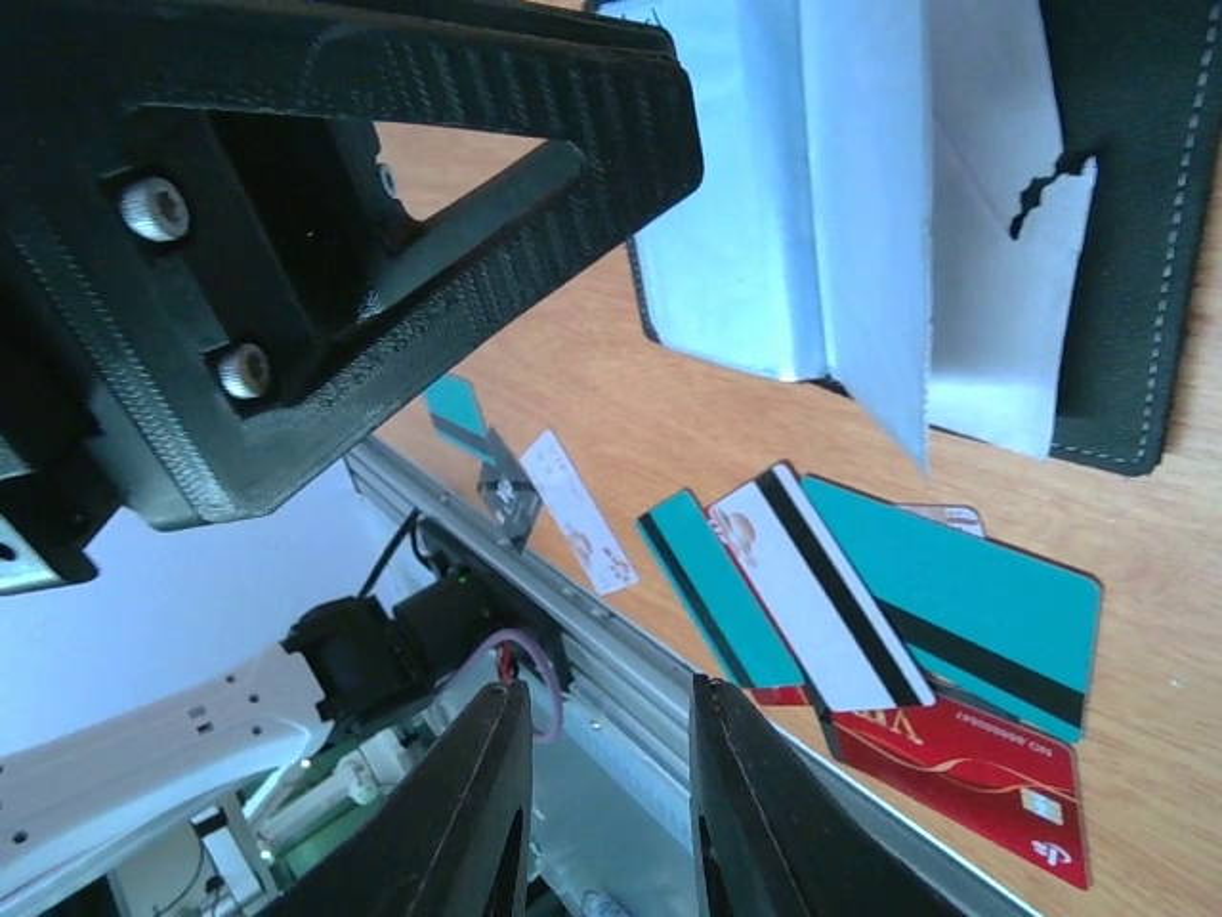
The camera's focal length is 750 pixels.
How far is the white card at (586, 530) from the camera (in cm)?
38.0
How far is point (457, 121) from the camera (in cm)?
8.5
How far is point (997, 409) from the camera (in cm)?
15.5
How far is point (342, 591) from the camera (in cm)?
83.4
